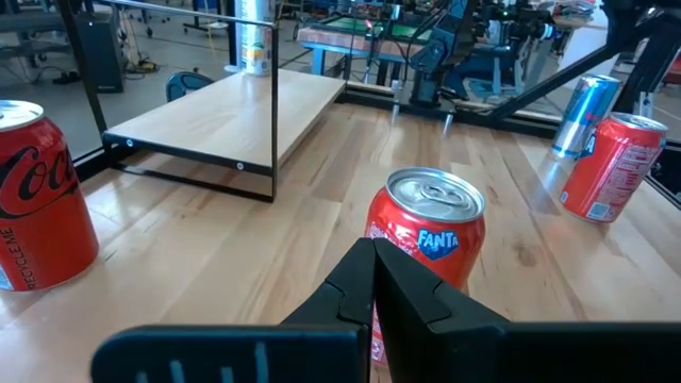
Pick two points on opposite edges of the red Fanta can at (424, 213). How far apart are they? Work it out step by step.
True size ≈ 6.0 cm
Opposite edges: (381, 188), (481, 246)
Size in the image = √((481 − 381)² + (246 − 188)²) = 116 px
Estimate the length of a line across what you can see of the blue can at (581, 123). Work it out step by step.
True size ≈ 13.4 cm
Opposite edges: (567, 157), (603, 75)
Size in the image = √((603 − 567)² + (157 − 75)²) = 90 px
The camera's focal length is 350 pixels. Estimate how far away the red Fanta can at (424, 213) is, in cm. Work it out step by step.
Distance from the camera = focal length × true size ÷ size in the image = 350 × 6.0 ÷ 116 = 18.1 cm
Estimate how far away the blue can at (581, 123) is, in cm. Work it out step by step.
Distance from the camera = focal length × true size ÷ size in the image = 350 × 13.4 ÷ 90 = 52.1 cm
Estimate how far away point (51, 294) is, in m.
0.248
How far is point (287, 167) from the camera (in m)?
0.452
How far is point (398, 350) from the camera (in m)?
0.077
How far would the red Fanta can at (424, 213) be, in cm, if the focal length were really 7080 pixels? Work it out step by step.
Distance from the camera = focal length × true size ÷ size in the image = 7080 × 6.0 ÷ 116 = 366.2 cm
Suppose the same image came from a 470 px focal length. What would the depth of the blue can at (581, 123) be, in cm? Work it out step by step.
Distance from the camera = focal length × true size ÷ size in the image = 470 × 13.4 ÷ 90 = 70.0 cm
